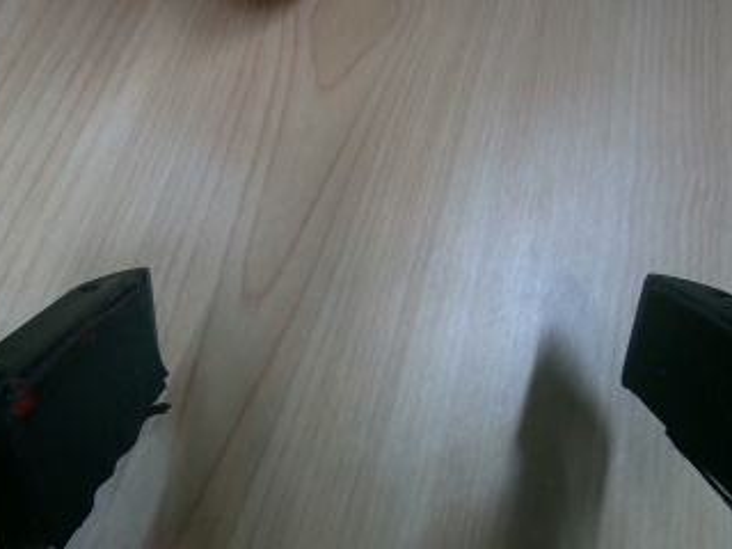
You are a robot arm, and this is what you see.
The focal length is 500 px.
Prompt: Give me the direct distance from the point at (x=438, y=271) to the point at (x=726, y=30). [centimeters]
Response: 11.4 centimetres

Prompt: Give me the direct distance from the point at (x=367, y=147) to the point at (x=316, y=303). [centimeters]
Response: 4.2 centimetres

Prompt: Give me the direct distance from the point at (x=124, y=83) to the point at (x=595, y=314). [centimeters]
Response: 12.8 centimetres

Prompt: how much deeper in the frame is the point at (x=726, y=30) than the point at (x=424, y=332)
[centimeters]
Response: 3.6 centimetres

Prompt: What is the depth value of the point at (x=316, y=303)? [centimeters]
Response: 10.9 centimetres

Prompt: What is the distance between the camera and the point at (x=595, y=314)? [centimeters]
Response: 11.4 centimetres

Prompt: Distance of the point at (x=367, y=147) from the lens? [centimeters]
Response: 12.4 centimetres

